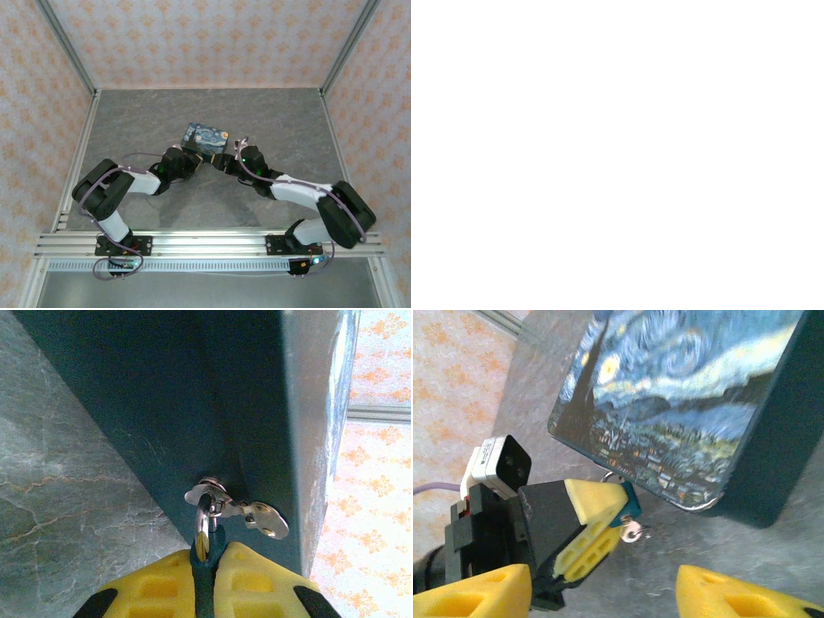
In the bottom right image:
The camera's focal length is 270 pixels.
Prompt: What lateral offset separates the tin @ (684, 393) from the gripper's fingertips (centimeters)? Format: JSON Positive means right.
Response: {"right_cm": 3.9}

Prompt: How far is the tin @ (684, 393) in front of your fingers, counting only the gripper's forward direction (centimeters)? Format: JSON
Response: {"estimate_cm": 6.8}

